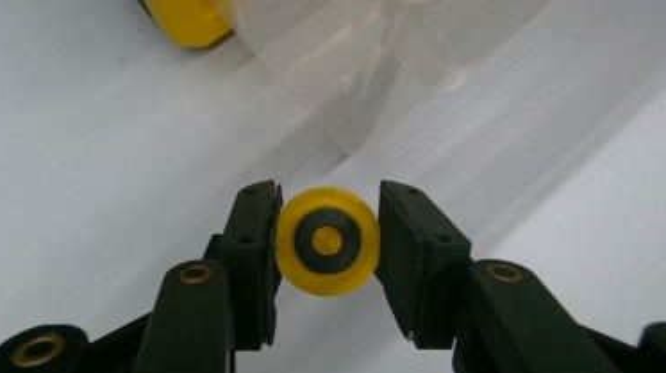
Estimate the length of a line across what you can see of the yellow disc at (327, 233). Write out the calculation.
Physical size ≈ 2.6 cm
Edge pixels: (327, 188), (327, 295)
Size in pixels = 295 − 188 = 107 px
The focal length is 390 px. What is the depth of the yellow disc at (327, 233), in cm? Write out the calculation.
Depth = focal length × physical size ÷ size in pixels = 390 × 2.6 ÷ 107 = 9.5 cm
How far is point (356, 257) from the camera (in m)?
0.093
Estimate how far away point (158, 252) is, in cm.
16.0
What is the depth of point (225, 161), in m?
0.170
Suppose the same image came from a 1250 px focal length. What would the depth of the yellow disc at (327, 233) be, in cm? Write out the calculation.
Depth = focal length × physical size ÷ size in pixels = 1250 × 2.6 ÷ 107 = 30.4 cm
